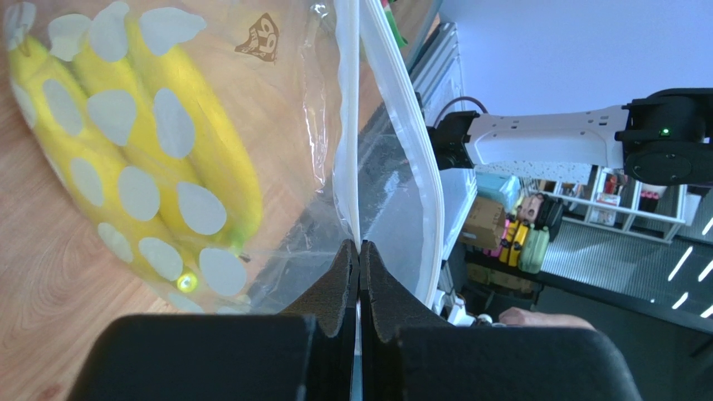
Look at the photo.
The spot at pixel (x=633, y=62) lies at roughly 648 mm from the camera.
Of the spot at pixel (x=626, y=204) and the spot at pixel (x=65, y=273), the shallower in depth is the spot at pixel (x=65, y=273).
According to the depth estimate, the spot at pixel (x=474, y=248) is 4218 mm from the camera.
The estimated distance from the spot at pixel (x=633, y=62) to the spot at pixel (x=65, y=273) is 867 mm.
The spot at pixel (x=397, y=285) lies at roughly 97 mm from the camera.
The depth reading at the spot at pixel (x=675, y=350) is 3429 mm.
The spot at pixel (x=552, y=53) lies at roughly 707 mm from the camera.
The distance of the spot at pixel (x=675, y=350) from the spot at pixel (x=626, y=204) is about 1449 mm.
